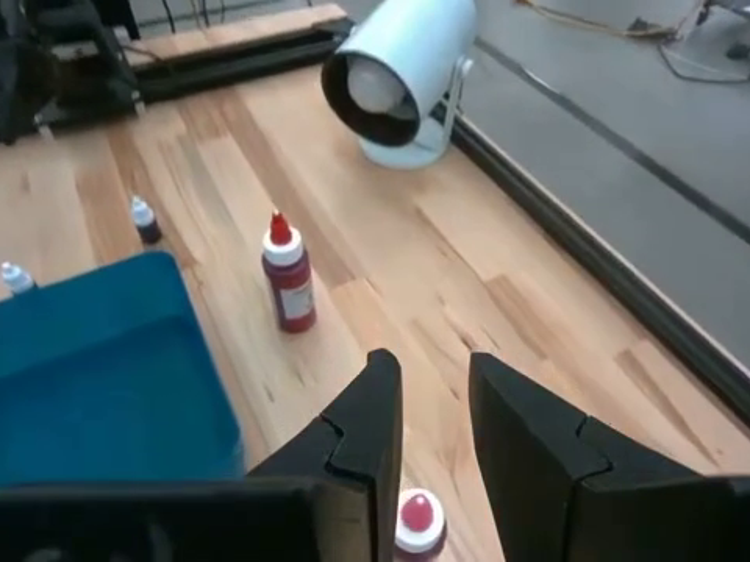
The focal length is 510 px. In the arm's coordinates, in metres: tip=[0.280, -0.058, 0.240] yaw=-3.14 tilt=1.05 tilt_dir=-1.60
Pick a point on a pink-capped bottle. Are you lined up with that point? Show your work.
Pink-capped bottle: at (417, 520)
Going straight down, the gripper lands: below the image
Gap right in the image ≈ 0.013 m
Gap up in the image ≈ 0.012 m
Image right, in the arm's axes = (cos(yaw), sin(yaw)) = (cos(-3.14), sin(-3.14)) = (-1.000, -0.002)
Image up, in the arm's axes = (-sin(yaw), cos(yaw)) = (0.002, -1.000)
Move = gap right × image right + gap up × image up = 0.013 × (-1.000, -0.002) + 0.012 × (0.002, -1.000) = (-0.013, -0.012) m
Goal = tip + move = (0.280, -0.058) + (-0.013, -0.012) = (0.267, -0.070) m
Length of the move = √((-0.013)² + (-0.012)²) = 0.018 m
Lined up (within 0.02 m)? 0.018 < 0.02, so yes
